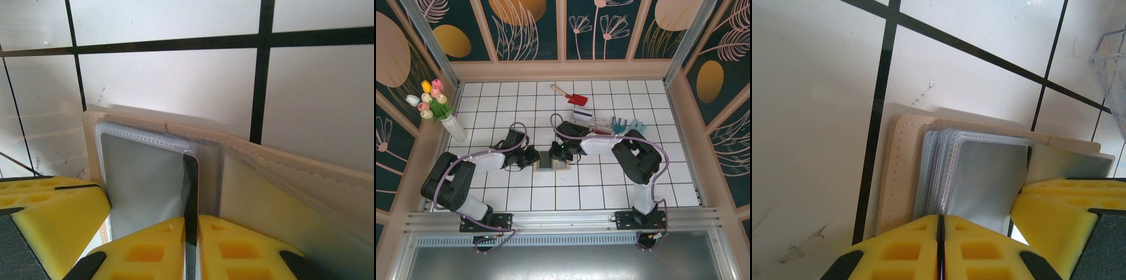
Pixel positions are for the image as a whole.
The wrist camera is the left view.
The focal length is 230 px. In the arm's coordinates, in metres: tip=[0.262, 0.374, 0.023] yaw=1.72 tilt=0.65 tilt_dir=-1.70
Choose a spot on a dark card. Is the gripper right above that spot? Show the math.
Dark card: pixel (191, 181)
Where the gripper would land: (195, 224)
Offset right in the picture ≈ -0.003 m
Offset up in the picture ≈ 0.019 m
Picture right, in the arm's axes = (cos(yaw), sin(yaw)) = (cos(1.72), sin(1.72)) = (-0.149, 0.989)
Picture up, in the arm's axes = (-sin(yaw), cos(yaw)) = (-0.989, -0.149)
Move = offset right · picture right + offset up · picture up = -0.003 · (-0.149, 0.989) + 0.019 · (-0.989, -0.149) = (-0.018, -0.006) m
Target = tip + move = (0.262, 0.374) + (-0.018, -0.006) = (0.244, 0.368) m
Length of the move = √((-0.018)² + (-0.006)²) = 0.019 m
Lined up (within 0.02 m)? 0.019 < 0.02, so yes
